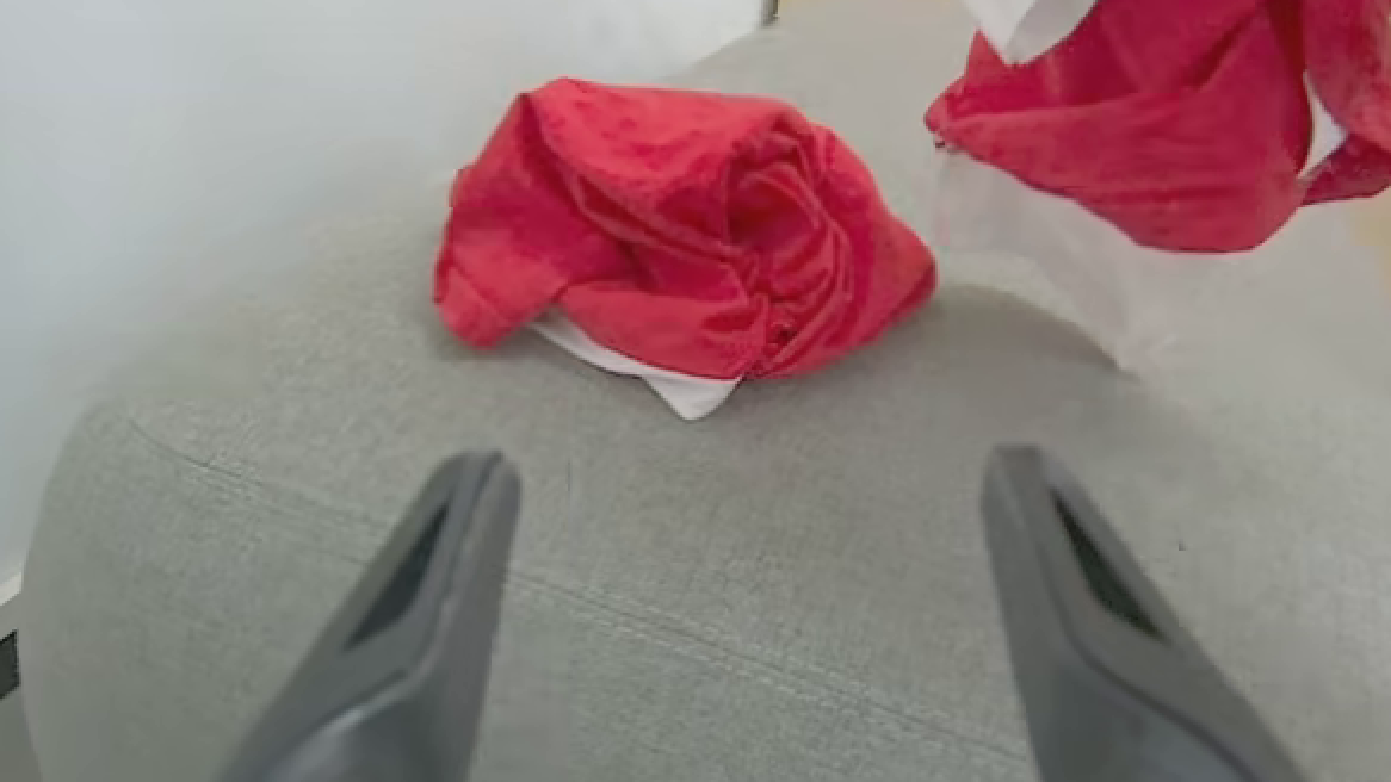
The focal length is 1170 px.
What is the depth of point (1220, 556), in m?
0.390
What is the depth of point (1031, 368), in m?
0.465
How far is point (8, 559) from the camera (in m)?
0.681
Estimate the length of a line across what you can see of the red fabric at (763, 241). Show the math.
Physical span ≈ 19.4 cm
Opposite edges: (453, 198), (932, 265)
Span in pixels = √((932 - 453)² + (265 - 198)²) = 484 px
